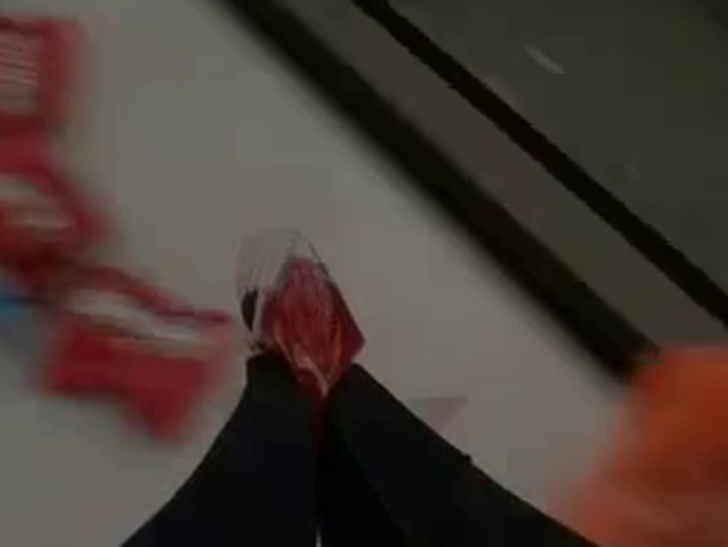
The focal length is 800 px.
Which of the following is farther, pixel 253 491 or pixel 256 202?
pixel 256 202

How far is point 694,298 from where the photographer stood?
163.6 centimetres

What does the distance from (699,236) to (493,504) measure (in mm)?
1788

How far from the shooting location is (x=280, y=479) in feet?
0.232

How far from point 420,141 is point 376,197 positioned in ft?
0.131

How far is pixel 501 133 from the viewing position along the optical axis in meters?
1.735

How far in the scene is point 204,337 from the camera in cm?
33.3

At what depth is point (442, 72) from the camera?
5.902ft

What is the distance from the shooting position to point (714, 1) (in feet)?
7.266

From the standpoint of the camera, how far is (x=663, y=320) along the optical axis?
1.583 metres

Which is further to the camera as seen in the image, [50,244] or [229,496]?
[50,244]

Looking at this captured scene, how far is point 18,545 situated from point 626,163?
168.0 centimetres

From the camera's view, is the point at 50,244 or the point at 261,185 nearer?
the point at 50,244

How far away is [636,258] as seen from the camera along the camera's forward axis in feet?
5.407

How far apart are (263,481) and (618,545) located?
0.209m

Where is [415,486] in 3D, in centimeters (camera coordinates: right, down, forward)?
(0.4, 1.9, 7.2)

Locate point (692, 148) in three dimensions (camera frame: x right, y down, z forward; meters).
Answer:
(0.708, -0.276, 1.873)

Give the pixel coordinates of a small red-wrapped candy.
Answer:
[302,310]
